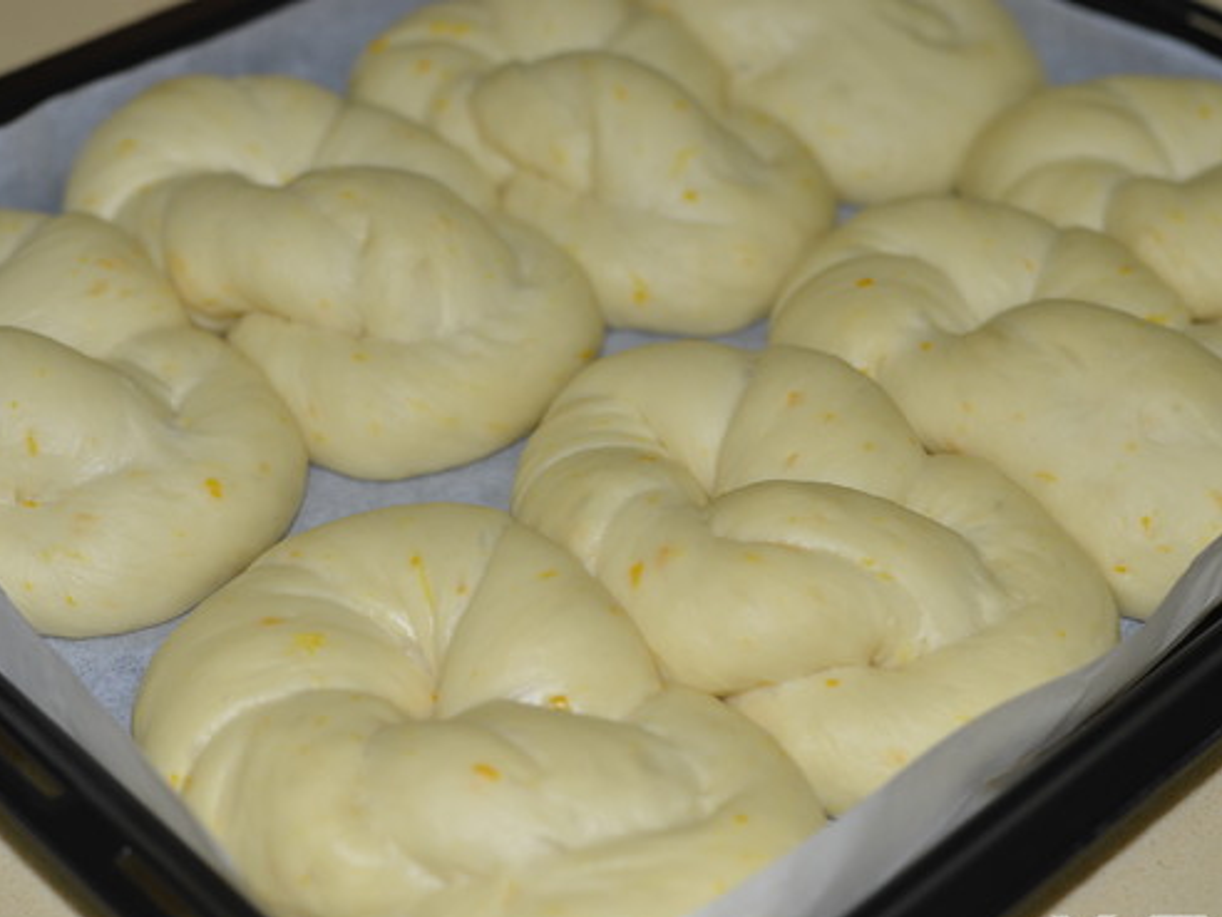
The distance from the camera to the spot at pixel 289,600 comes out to 22.0 inches.
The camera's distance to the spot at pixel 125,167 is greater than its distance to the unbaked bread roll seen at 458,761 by 5.8 inches.
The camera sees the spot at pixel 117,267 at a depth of 24.8 inches.
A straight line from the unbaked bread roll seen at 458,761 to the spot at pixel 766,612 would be 2.7 inches long.
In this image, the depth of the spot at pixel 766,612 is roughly 21.5 inches.
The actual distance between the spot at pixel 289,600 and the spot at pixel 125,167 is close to 5.8 inches.
